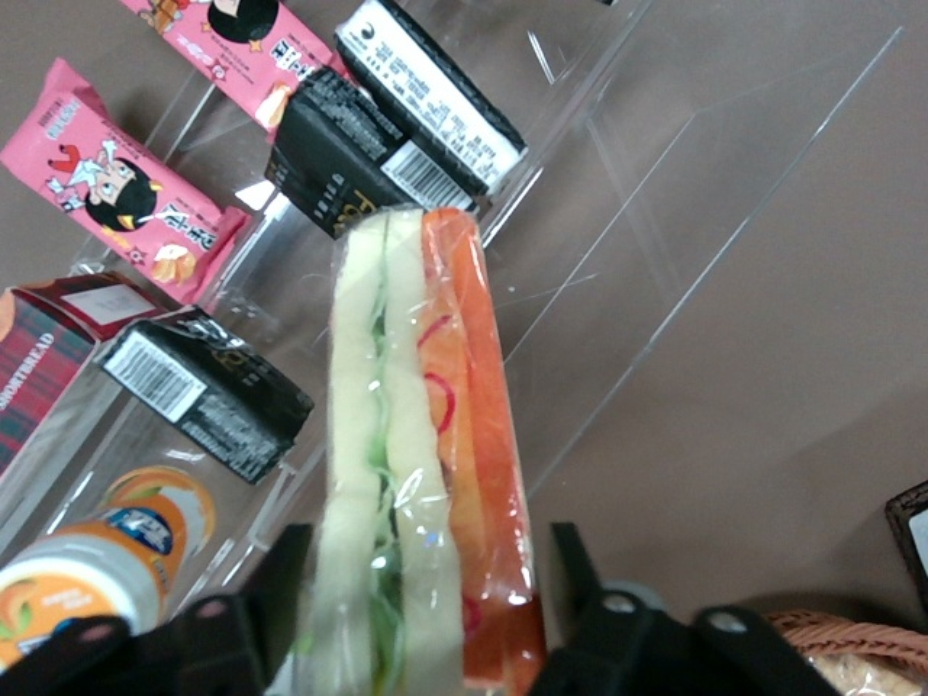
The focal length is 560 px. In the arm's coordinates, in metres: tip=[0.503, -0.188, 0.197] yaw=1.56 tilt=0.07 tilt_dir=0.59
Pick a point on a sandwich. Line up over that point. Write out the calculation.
Sandwich: at (422, 479)
Going straight down, the gripper lands at: (435, 540)
Gap right in the picture ≈ -0.002 m
Gap up in the picture ≈ 0.025 m
Picture right, in the arm's axes = (cos(yaw), sin(yaw)) = (cos(1.56), sin(1.56)) = (0.011, 1.000)
Picture up, in the arm's axes = (-sin(yaw), cos(yaw)) = (-1.000, 0.011)
Move = gap right × picture right + gap up × picture up = -0.002 × (0.011, 1.000) + 0.025 × (-1.000, 0.011) = (-0.025, -0.002) m
New position = tip + move = (0.503, -0.188) + (-0.025, -0.002) = (0.478, -0.190) m
Distance to move = √((-0.025)² + (-0.002)²) = 0.025 m
Already lined up (within 0.02 m)? 0.025 ≥ 0.02, so no
